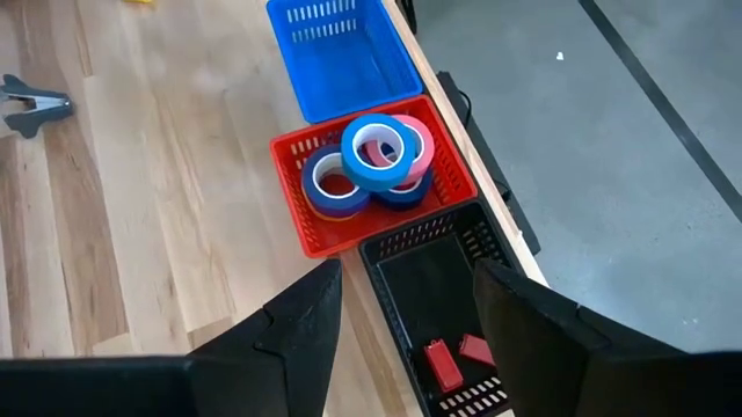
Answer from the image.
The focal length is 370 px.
Question: Which is farther from the fingertips of the gripper in this image, the black basket at pixel column 421, row 256 or the blue basket at pixel column 346, row 58?
Answer: blue basket

Question: which way should the gripper go, right or left, to give the red basket at pixel column 310, row 139 more room?
Answer: right

Question: Looking from the pink tape roll at pixel column 426, row 145 in the image, is the black basket at pixel column 421, row 256 up or down?
Answer: down

